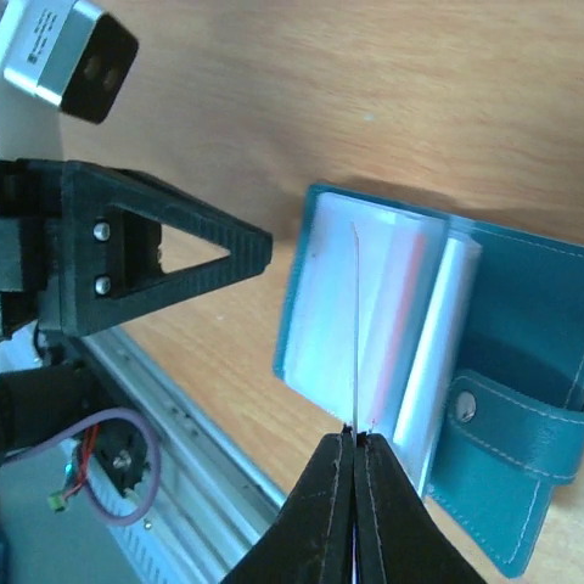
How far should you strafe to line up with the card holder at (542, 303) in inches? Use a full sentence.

The lateral move that lines the hand up with the card holder at (542, 303) is 2.3 in right.

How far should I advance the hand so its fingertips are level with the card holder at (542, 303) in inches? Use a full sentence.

Along the gripper's pointing direction, the card holder at (542, 303) lies ahead of the fingertips by 2.5 in.

